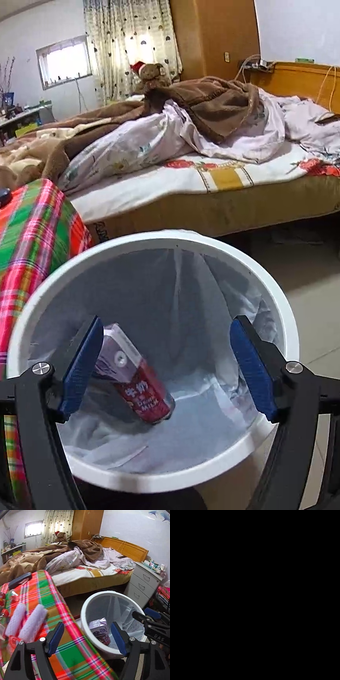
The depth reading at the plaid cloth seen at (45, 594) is eleven inches.
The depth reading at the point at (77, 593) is twenty-eight inches.
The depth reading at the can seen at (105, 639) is eleven inches.
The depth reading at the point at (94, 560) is thirty-five inches.
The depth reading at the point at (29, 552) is forty-two inches.
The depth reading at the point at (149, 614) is seven inches.
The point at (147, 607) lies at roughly thirty-three inches from the camera.
